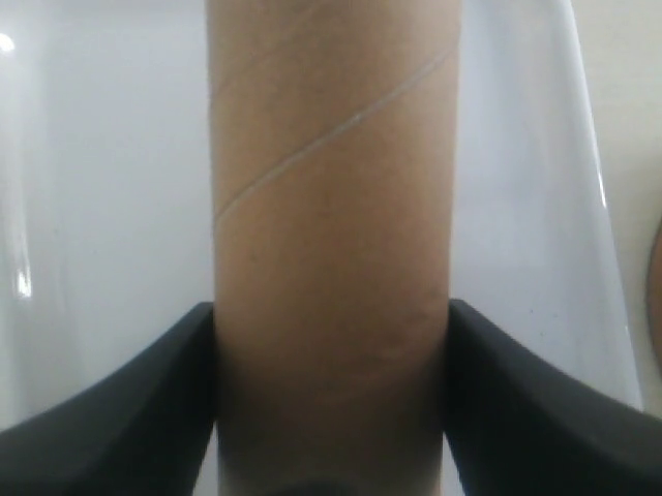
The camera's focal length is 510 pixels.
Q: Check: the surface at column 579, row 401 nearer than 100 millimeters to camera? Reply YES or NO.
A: YES
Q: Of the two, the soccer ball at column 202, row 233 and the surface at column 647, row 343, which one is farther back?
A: Not in view
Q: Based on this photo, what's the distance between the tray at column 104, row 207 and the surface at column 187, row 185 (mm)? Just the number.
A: 26
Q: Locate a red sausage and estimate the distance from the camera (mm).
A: Not found
